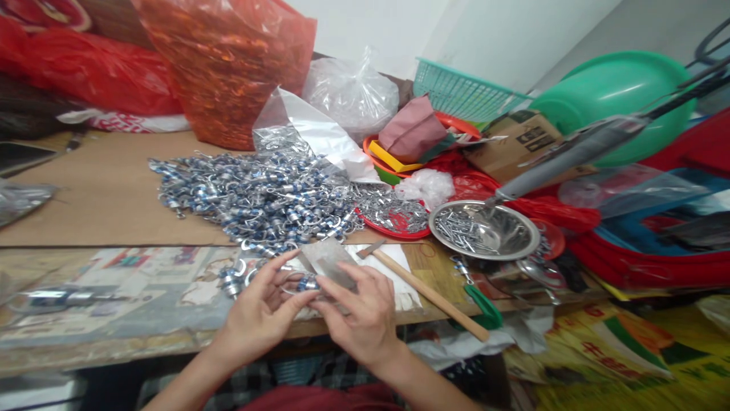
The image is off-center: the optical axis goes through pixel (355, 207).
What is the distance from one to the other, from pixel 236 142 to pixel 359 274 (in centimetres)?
52.8

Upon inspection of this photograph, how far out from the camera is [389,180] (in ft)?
2.492

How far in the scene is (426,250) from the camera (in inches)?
16.57

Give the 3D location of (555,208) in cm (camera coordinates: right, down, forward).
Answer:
(50.8, 0.5, 46.0)

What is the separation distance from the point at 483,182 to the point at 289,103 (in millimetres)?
560

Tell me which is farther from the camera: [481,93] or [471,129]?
[471,129]

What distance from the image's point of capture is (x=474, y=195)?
0.507m

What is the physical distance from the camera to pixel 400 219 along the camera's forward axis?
0.467 meters

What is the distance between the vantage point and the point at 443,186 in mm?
505

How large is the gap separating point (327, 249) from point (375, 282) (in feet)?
0.343

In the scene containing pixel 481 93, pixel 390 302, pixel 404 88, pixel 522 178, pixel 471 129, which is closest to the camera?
pixel 390 302

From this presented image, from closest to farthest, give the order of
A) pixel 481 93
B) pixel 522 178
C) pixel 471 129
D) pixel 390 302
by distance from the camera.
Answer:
pixel 390 302, pixel 522 178, pixel 481 93, pixel 471 129

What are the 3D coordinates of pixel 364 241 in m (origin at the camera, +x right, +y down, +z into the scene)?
(0.019, 0.096, 0.381)

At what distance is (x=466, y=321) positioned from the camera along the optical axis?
0.962ft

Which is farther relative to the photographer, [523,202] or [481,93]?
[523,202]

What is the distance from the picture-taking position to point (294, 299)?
19.7 cm

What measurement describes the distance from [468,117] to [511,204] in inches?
13.04

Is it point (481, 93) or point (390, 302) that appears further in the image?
point (481, 93)

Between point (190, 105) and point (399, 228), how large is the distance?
59.1cm

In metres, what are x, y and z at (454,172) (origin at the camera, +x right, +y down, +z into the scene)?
(0.303, -0.143, 0.552)

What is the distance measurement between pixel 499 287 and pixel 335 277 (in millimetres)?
355

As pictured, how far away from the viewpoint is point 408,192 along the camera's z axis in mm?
516

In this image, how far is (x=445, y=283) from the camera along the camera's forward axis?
365 mm
